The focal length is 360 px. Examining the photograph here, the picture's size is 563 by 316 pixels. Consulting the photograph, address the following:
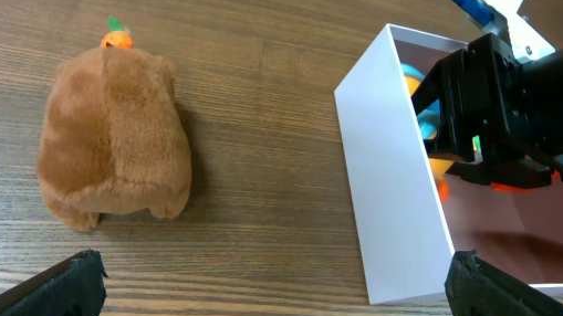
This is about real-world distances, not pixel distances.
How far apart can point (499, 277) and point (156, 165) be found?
0.503 feet

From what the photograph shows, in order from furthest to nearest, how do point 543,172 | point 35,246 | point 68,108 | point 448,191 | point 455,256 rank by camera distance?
point 448,191, point 543,172, point 35,246, point 68,108, point 455,256

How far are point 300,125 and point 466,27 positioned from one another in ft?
1.051

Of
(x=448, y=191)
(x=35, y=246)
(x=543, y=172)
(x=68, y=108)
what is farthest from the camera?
(x=448, y=191)

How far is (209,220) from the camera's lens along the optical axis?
251 millimetres

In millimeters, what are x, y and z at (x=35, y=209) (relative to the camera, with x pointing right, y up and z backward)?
(-150, -31, -217)

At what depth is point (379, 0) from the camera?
43.7cm

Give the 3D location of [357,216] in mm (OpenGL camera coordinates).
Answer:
(59, -45, -284)

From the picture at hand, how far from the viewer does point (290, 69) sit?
337 mm

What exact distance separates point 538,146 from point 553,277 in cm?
17.6

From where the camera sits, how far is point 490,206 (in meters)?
0.336

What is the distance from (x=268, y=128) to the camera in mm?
300

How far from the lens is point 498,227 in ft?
1.071

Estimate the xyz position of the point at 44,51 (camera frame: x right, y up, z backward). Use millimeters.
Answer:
(-179, 81, -263)

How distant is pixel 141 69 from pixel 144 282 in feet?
0.420

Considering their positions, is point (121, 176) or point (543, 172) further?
point (543, 172)

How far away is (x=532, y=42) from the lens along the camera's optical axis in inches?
8.58

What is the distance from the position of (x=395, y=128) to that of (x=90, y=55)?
0.187 meters

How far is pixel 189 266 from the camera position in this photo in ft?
0.766

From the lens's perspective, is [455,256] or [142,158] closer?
[455,256]

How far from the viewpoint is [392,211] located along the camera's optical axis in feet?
0.768

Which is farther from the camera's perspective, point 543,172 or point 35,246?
point 543,172

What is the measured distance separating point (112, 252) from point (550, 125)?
0.853 feet
